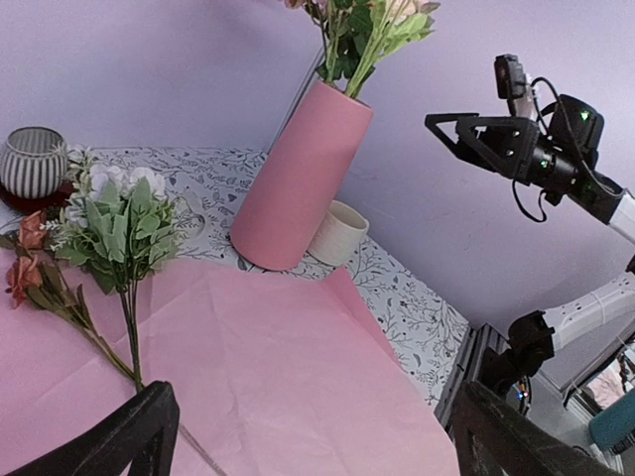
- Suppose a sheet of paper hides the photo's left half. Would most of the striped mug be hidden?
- yes
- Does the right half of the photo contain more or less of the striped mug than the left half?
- less
